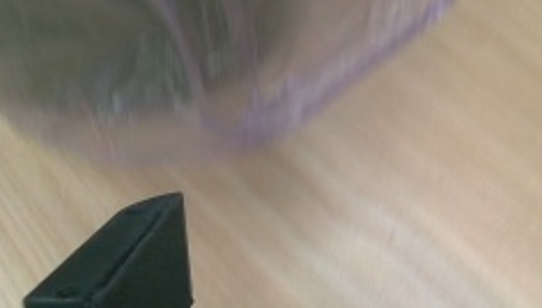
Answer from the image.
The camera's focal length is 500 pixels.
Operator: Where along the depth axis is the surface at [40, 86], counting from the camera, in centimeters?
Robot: 20.7 cm
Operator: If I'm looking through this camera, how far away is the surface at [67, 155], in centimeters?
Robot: 19.3 cm
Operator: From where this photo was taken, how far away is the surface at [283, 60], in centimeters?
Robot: 22.8 cm
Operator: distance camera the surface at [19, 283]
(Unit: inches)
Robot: 6.5 in
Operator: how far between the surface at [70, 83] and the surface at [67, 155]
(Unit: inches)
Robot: 1.2 in
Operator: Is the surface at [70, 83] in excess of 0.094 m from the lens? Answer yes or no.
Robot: Yes
